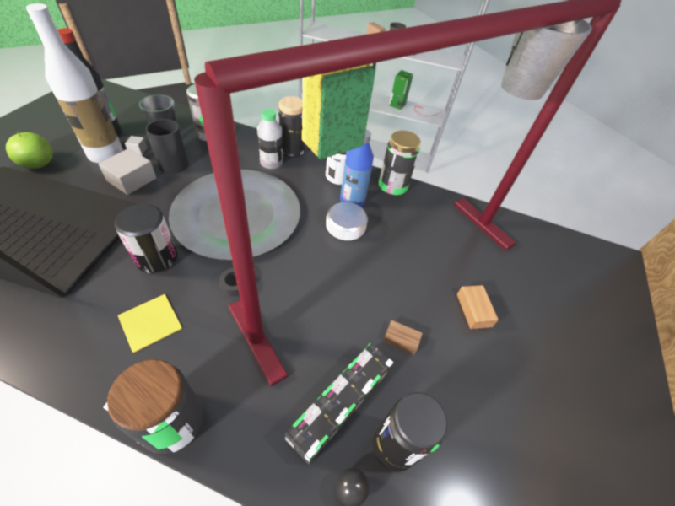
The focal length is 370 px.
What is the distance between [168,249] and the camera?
2.134 feet

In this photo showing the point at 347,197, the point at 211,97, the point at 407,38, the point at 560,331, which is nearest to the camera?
the point at 211,97

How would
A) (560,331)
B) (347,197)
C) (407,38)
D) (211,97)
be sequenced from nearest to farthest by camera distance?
(211,97), (407,38), (560,331), (347,197)

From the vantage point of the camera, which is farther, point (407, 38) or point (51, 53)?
point (51, 53)

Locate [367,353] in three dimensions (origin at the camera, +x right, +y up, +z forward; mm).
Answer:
(47, -157, 570)

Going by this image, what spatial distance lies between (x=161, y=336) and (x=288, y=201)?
37.0 cm

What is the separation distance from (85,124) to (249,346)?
596mm

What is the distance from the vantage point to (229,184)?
33.2 cm

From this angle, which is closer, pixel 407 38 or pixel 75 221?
pixel 407 38

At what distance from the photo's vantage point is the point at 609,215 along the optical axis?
2168mm

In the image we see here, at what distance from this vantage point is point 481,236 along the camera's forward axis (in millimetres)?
808

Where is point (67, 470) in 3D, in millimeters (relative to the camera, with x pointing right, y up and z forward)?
(-844, -678, 1144)

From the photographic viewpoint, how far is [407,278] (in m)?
0.716

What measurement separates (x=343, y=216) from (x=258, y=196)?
0.203m

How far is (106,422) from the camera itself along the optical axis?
510mm

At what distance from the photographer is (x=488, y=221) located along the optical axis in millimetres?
805

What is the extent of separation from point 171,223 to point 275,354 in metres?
0.351

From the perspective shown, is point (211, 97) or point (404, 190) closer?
point (211, 97)

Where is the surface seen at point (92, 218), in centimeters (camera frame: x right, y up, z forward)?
(-48.3, 6.9, 72.3)

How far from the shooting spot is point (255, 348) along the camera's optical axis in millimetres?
585

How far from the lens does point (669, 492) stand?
1.708 ft

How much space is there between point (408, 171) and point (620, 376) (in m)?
0.542

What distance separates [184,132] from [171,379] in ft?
2.348
